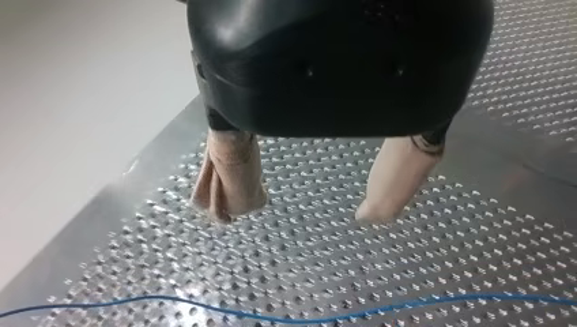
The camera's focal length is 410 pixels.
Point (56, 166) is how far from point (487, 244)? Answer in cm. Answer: roughly 49.2 cm
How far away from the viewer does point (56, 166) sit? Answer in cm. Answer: Maybe 48.7 cm.
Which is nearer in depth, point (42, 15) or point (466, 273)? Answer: Point (466, 273), by the look of it.
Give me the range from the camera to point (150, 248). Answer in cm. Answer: 42.8 cm from the camera.
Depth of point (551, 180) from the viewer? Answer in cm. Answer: It's about 48.5 cm away.
